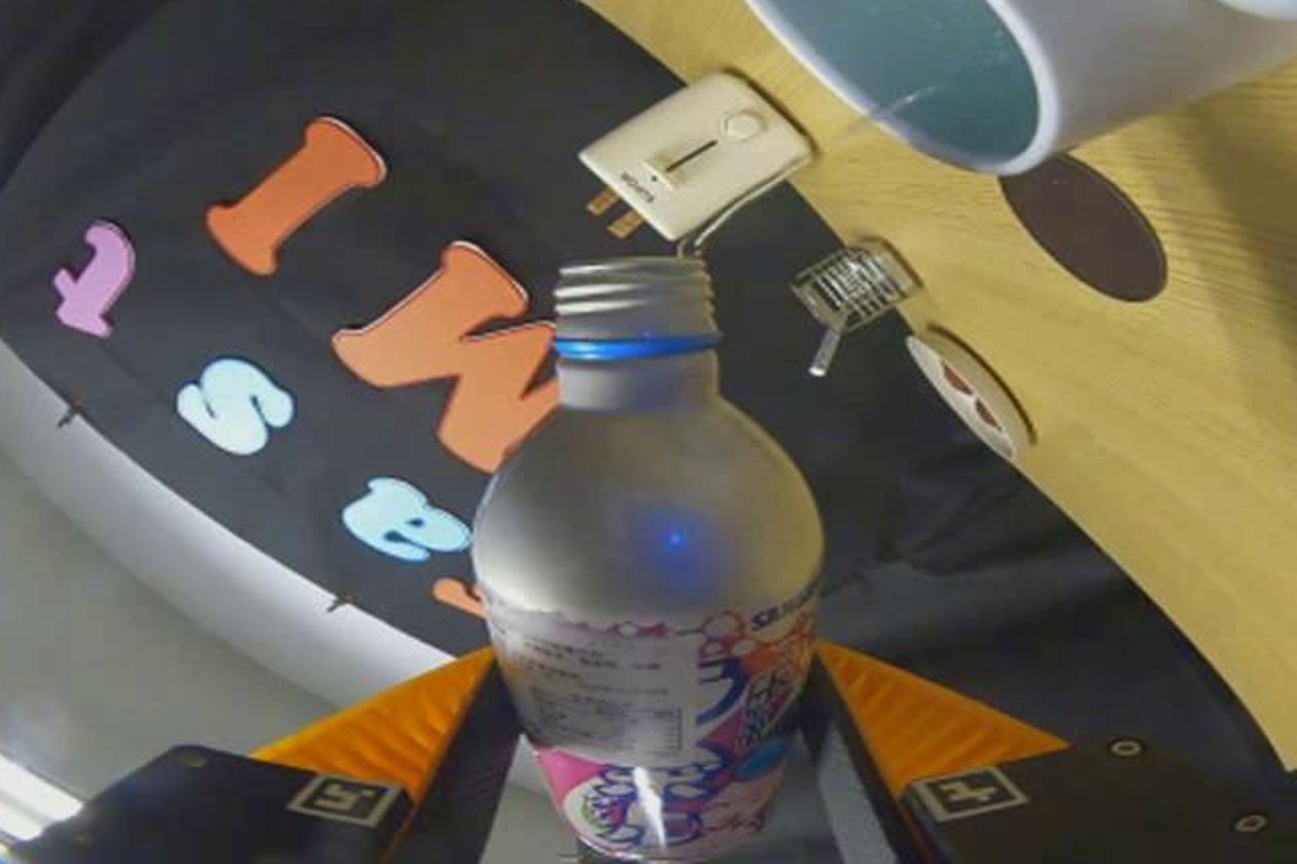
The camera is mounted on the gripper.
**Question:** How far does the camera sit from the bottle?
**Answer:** Roughly 9.4 cm.

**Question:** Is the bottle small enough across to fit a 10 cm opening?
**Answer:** Yes.

